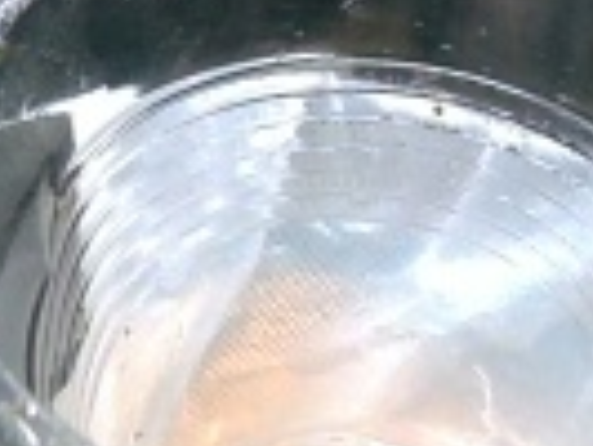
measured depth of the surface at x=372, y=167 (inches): 5.9
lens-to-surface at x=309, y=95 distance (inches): 5.6
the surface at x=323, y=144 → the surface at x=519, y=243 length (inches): 1.3
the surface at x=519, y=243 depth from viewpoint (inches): 5.7
